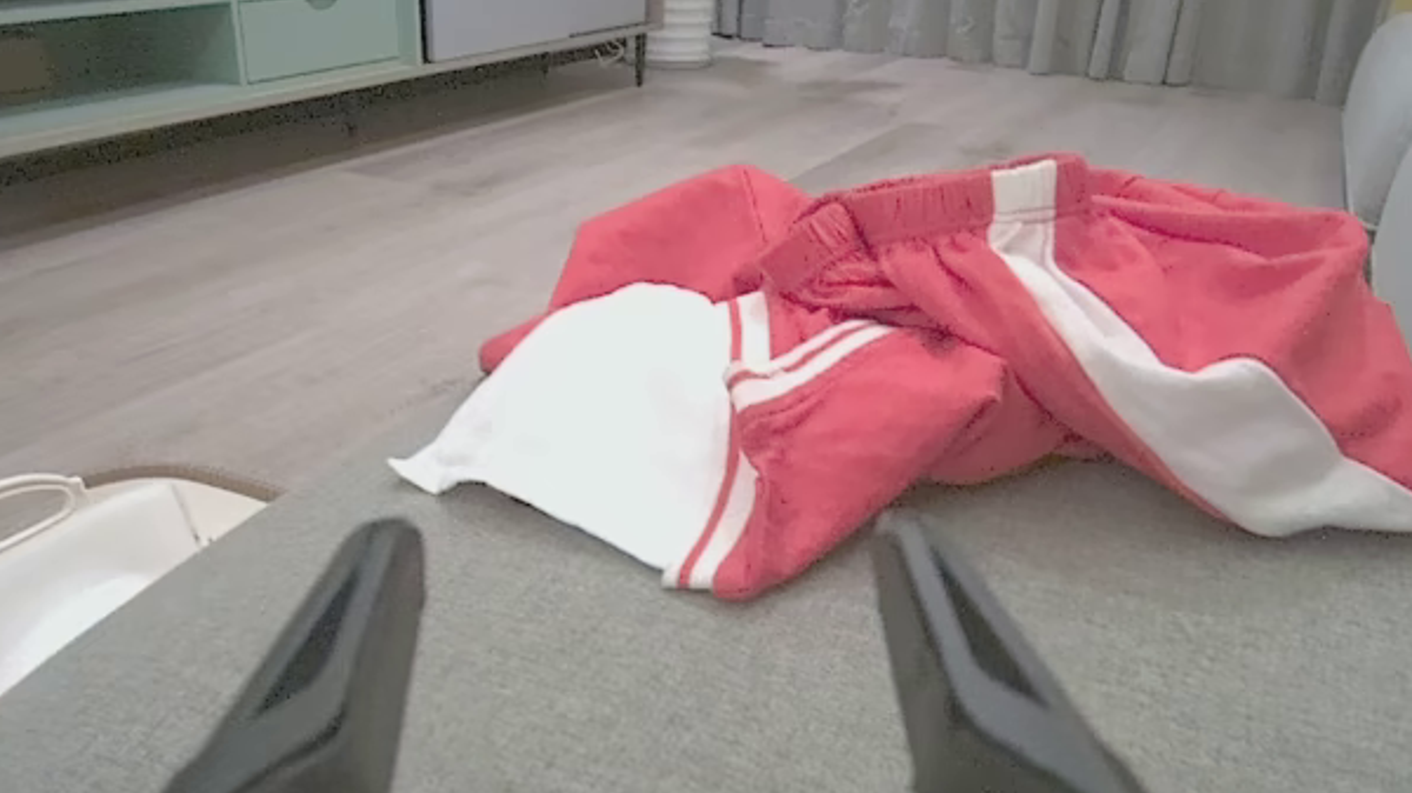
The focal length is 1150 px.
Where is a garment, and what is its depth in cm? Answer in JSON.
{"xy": [794, 354], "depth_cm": 33.5}
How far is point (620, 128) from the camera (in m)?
2.62
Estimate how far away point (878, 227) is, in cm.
36.0
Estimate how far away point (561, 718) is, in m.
0.26
